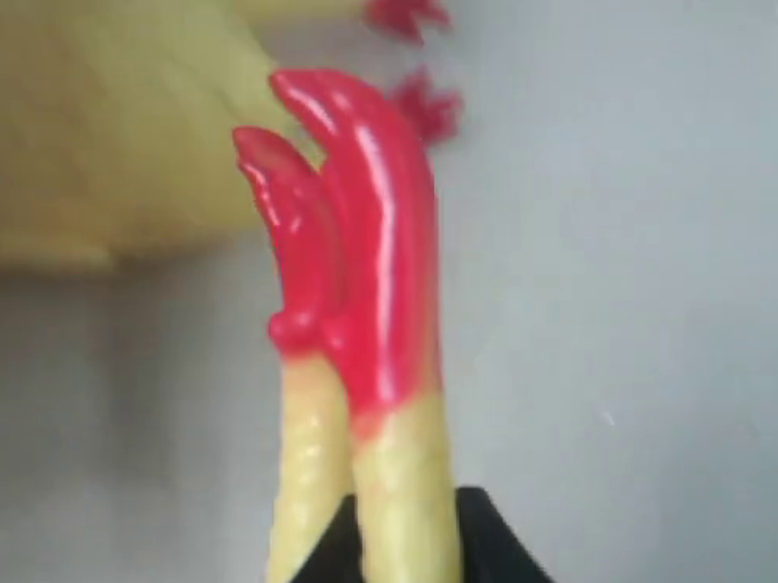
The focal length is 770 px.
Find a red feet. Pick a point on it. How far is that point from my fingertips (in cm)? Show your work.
Where the fingertips would meet: at (417, 560), depth ≈ 12.0 cm
Red feet: at (431, 110), depth ≈ 36.3 cm
Ahead = object depth - fingertip depth = 36.3 - 12.0 = 24.3 cm
Right of the fingertips ≈ 1.0 cm
Down from the fingertips ≈ -14.4 cm
Total distance = √(ahead² + right² + down²) = √(24.3² + 1.0² + (-14.4)²) = 28.3 cm
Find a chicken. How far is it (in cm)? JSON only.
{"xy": [74, 121], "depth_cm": 27.8}
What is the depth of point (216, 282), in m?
0.31
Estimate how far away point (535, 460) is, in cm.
33.7
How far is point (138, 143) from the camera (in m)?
0.29
